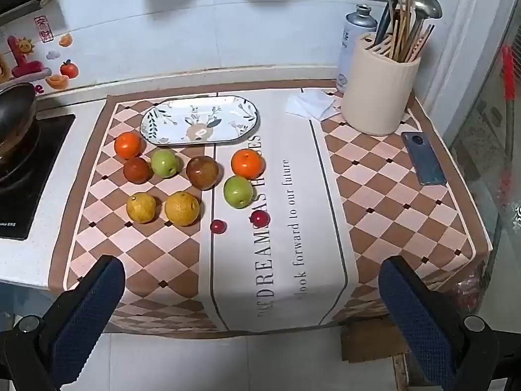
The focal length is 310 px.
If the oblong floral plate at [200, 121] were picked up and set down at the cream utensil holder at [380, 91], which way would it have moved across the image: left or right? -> Right
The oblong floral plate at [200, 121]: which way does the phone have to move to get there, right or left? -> Left
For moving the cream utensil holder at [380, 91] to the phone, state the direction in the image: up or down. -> Down
